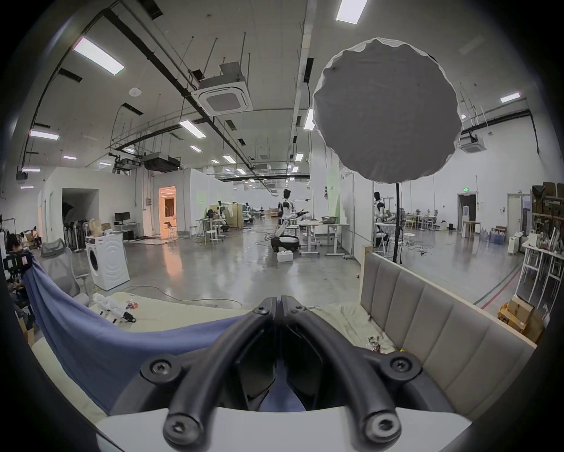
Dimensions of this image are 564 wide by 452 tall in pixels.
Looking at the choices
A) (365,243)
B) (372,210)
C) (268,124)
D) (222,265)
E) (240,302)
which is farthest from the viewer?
(268,124)

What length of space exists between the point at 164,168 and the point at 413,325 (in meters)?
8.29

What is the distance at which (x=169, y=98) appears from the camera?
3636mm

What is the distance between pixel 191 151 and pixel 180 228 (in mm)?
3726

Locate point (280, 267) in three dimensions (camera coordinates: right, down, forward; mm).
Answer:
(-42, 782, 3115)

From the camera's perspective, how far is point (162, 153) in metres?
5.06

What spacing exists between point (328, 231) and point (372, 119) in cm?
380.6

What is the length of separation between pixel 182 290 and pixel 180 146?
722.1cm

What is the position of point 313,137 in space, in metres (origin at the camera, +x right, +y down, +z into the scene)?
(1.178, -3.376, 5.722)

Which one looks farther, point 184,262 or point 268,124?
point 268,124

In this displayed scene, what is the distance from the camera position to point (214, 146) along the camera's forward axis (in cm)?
704.3

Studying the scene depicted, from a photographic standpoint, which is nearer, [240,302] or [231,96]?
[240,302]

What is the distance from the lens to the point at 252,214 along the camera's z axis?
714.1 cm

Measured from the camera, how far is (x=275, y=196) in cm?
725.0

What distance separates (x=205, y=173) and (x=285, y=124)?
14.287 feet

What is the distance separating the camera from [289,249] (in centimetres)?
391.9

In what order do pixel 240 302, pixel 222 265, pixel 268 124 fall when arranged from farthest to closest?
pixel 268 124 > pixel 222 265 > pixel 240 302

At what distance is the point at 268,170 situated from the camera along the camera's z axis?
753.6 centimetres

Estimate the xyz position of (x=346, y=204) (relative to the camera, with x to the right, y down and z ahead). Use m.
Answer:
(1.475, -0.511, 3.623)

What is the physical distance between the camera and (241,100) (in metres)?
2.61

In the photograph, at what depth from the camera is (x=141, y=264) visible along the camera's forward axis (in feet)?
9.71

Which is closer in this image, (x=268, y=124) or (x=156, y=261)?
(x=156, y=261)

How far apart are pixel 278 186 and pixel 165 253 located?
518.6cm
